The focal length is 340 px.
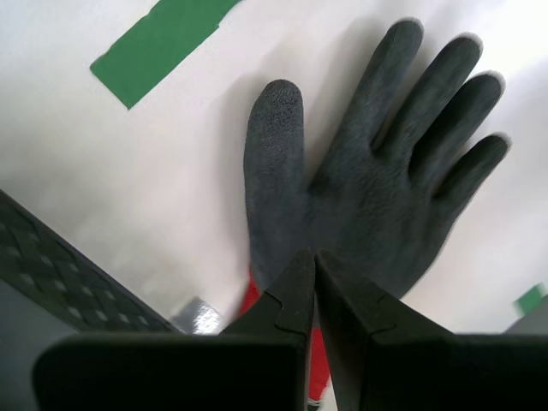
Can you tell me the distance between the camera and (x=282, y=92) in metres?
0.161

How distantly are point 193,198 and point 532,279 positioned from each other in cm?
27.5

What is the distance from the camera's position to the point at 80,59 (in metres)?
0.163

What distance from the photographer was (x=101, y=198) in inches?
7.33

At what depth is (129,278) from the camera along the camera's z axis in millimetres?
202

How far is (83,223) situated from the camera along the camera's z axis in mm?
187

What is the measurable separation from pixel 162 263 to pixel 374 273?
126 mm

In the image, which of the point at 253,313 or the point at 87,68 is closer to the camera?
the point at 253,313

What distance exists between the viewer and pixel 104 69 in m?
0.167

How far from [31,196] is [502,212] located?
30.3 centimetres

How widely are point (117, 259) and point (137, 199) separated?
0.039 m

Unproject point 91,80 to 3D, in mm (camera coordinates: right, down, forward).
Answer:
(-93, -64, 167)

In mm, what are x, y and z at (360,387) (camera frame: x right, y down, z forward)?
(16, 33, 61)

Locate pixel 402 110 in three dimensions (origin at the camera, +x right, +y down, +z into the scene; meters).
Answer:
(0.068, -0.051, 0.179)

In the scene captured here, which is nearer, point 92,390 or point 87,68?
point 92,390

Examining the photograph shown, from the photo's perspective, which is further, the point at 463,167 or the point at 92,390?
the point at 463,167

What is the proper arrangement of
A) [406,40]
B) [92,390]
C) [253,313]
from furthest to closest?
[406,40]
[253,313]
[92,390]

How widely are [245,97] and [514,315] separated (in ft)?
0.922

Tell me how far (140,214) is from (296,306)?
154mm

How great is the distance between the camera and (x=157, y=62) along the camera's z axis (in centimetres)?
17.0

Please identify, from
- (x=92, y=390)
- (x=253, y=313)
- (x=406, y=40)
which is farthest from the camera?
(x=406, y=40)

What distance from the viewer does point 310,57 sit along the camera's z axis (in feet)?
0.601

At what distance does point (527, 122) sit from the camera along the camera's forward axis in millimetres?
223
